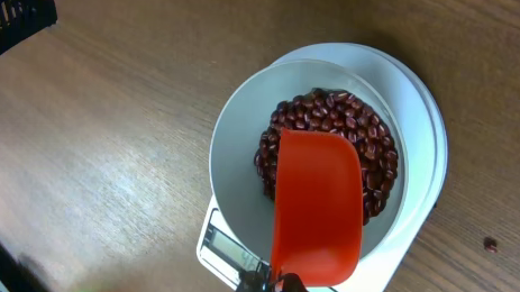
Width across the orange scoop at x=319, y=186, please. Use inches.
approximately 1.0 in
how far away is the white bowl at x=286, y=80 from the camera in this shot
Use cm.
approximately 22.1 cm
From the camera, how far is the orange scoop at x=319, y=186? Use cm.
approximately 10.8 cm
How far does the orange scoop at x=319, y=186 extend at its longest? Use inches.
approximately 1.8 in
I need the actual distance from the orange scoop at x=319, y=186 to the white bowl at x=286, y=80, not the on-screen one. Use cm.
approximately 12.7 cm
